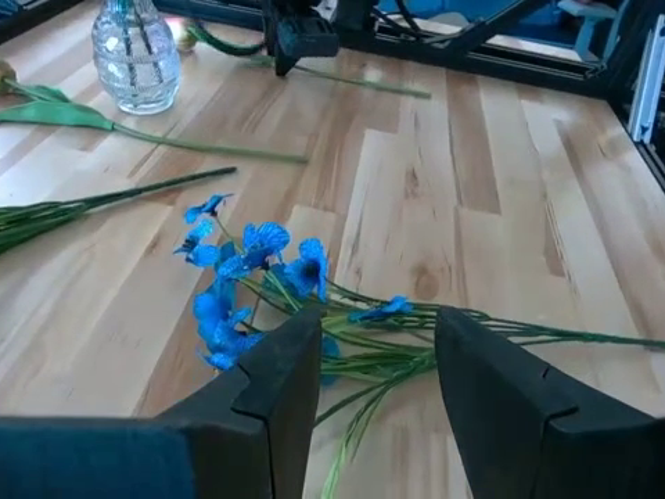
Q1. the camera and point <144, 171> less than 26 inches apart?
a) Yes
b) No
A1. a)

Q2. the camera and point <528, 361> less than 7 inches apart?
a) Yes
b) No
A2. a)

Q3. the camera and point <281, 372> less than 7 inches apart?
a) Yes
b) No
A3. a)

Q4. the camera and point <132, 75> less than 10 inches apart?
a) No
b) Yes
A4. a)

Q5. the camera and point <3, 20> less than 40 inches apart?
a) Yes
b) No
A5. a)

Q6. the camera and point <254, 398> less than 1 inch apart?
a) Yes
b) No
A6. b)

